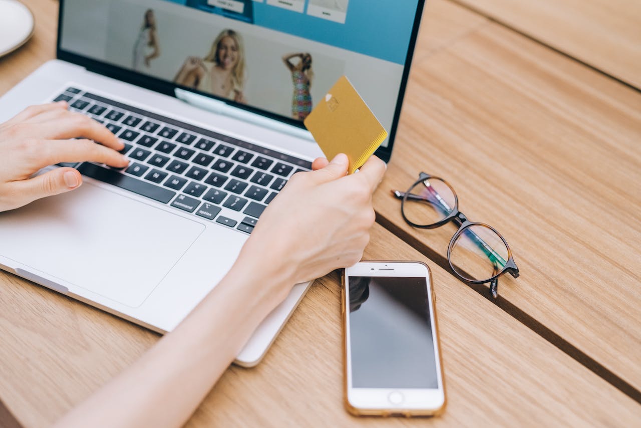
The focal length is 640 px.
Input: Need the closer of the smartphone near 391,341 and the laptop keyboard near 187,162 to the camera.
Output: The smartphone
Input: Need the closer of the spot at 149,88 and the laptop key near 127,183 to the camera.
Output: The laptop key near 127,183
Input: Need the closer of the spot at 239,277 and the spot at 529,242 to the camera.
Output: The spot at 239,277
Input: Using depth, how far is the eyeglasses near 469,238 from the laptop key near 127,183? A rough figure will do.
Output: 312 millimetres
